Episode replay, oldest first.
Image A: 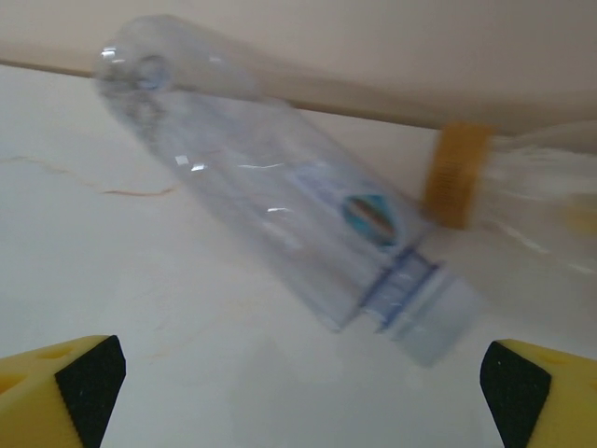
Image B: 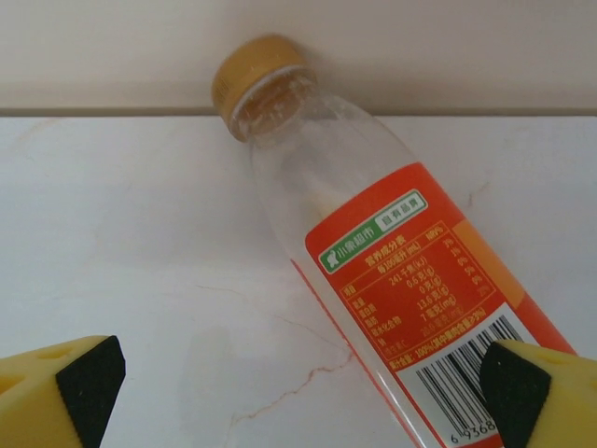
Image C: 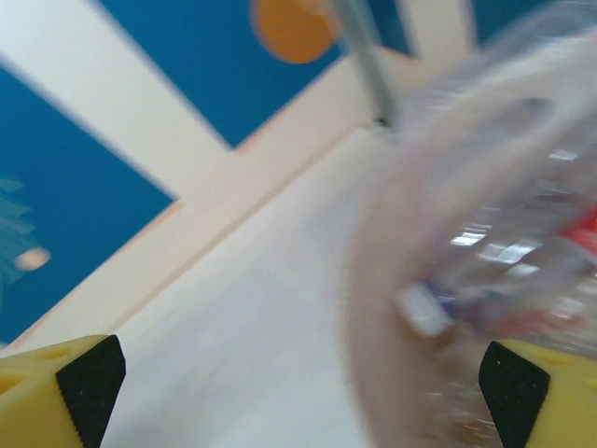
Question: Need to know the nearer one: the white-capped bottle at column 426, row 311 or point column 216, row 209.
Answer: the white-capped bottle at column 426, row 311

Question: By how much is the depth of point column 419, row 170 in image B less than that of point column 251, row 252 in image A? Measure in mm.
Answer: 55 millimetres

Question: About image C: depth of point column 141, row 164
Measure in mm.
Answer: 568 millimetres

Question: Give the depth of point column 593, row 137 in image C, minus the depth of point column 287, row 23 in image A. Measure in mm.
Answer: 51 millimetres

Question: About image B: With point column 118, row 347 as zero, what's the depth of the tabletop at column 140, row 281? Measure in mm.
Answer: 65 millimetres

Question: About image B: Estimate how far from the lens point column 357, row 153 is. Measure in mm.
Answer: 118 millimetres

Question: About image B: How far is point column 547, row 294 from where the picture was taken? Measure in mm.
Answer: 156 millimetres

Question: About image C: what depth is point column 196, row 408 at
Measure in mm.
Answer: 540 millimetres

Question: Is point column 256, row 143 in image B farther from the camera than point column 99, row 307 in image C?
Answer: nope

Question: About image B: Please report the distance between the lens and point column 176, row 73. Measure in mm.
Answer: 160 millimetres

